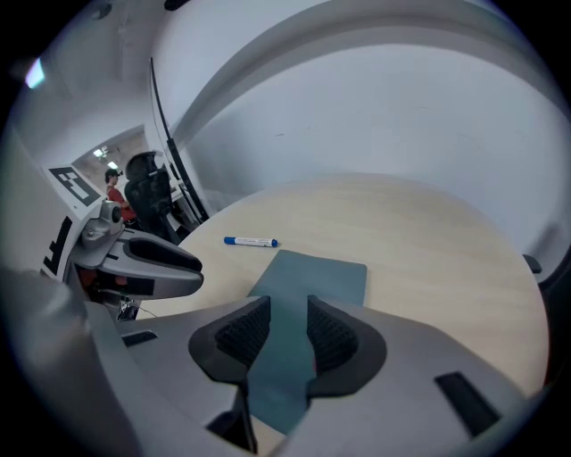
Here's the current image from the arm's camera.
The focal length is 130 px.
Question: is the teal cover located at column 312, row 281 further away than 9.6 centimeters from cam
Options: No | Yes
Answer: Yes

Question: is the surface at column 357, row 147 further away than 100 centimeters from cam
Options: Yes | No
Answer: No

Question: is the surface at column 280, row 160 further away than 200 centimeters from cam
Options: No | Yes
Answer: No

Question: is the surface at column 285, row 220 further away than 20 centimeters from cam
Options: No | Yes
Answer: Yes

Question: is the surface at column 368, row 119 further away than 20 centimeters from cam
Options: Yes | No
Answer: Yes

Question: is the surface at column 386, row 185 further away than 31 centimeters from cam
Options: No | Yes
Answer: Yes

